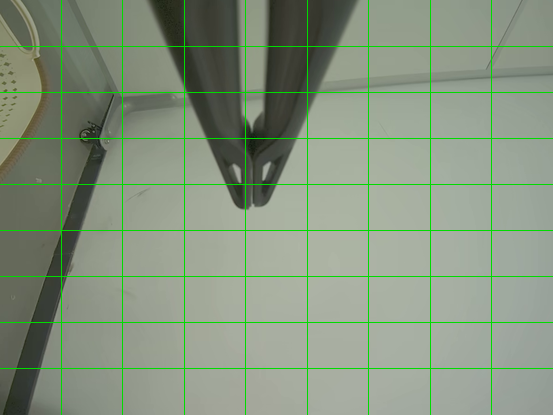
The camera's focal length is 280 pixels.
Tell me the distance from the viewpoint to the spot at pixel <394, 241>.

About 57.6 centimetres.

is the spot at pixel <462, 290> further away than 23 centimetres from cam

Yes.

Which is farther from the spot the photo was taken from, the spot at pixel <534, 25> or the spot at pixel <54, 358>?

The spot at pixel <534, 25>.

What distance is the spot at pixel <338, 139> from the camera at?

About 76.4 centimetres.

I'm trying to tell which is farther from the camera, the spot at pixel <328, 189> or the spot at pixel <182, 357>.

The spot at pixel <328, 189>.

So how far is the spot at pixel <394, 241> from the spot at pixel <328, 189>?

About 18.1 centimetres.

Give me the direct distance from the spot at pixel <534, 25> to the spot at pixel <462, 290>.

About 79.7 centimetres.

